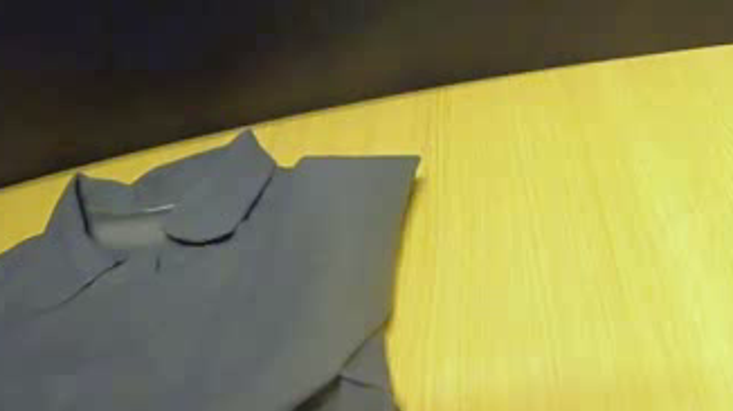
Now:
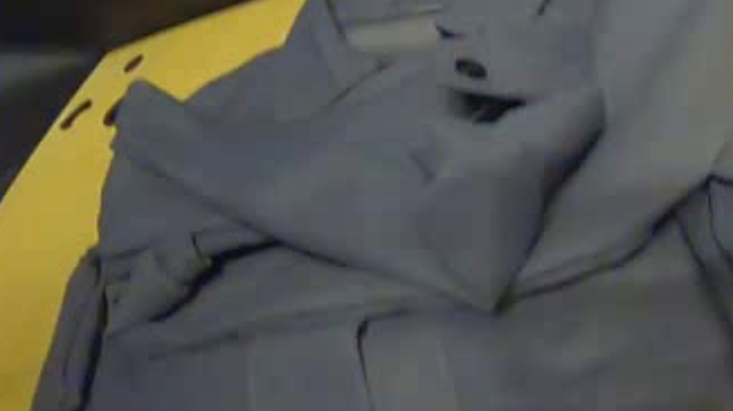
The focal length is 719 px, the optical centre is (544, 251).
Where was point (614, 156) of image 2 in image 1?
[273, 350]
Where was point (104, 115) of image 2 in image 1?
out of view
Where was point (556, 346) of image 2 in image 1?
out of view
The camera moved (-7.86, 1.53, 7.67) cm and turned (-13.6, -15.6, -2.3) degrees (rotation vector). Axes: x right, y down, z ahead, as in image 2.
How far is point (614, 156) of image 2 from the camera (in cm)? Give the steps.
Match in image 1: (273, 350)
Lens distortion: too large to triangulate
Estimated depth ≈ 33.1 cm
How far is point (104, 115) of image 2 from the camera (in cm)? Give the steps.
Match in image 1: out of view, so can't triangulate
Estimated depth ≈ 60.1 cm
